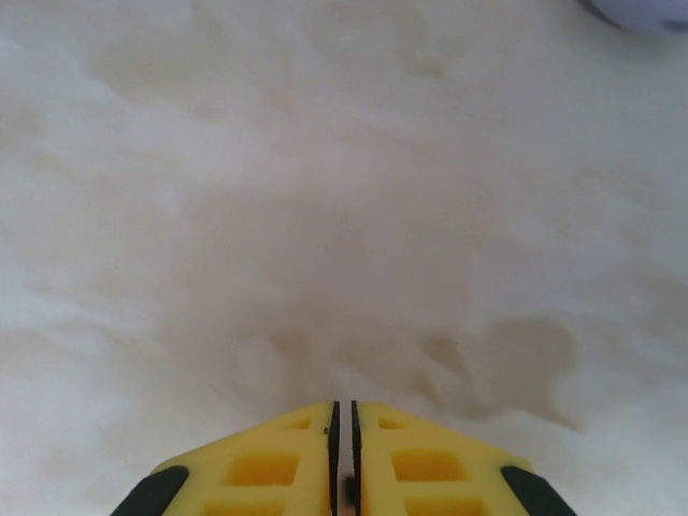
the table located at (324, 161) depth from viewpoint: 0.103m
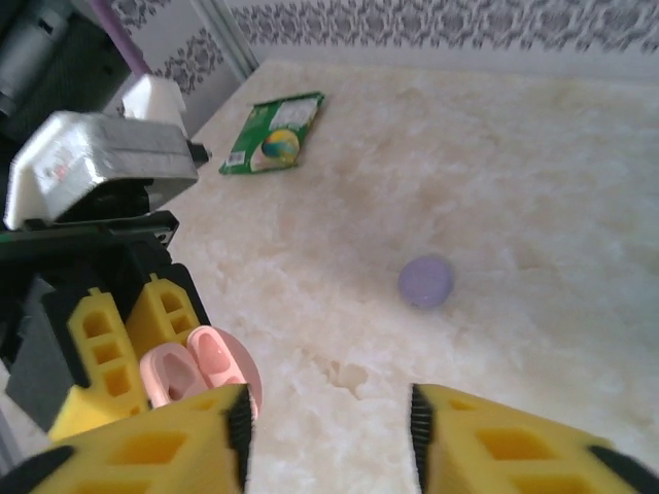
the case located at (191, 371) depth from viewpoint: 0.170m
